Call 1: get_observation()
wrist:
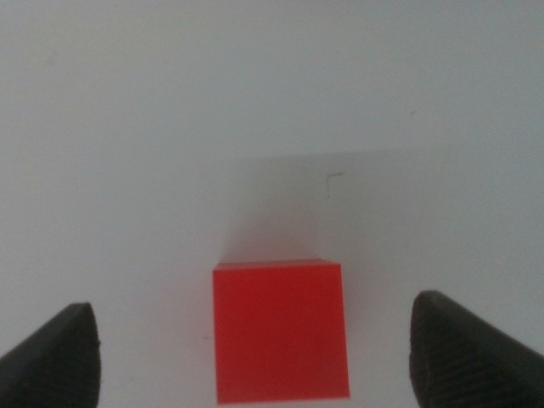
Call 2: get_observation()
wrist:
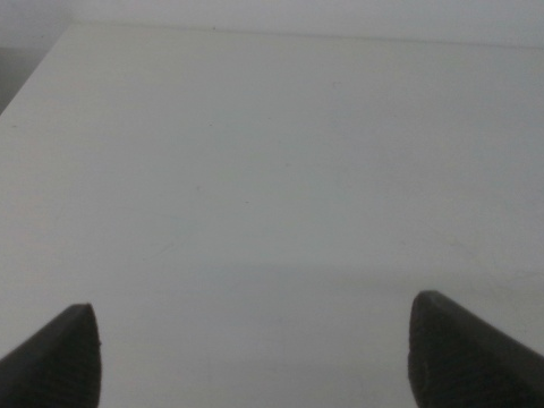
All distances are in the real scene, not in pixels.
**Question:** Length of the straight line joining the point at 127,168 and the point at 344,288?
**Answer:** 18.6 cm

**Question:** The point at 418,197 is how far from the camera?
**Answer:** 37.9 cm

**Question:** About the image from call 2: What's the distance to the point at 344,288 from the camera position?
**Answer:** 30.4 cm

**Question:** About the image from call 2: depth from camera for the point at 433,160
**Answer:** 41.7 cm

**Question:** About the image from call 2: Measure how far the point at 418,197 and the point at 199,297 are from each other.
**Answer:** 18.2 cm

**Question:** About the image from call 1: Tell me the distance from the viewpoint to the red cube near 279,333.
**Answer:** 19.1 cm

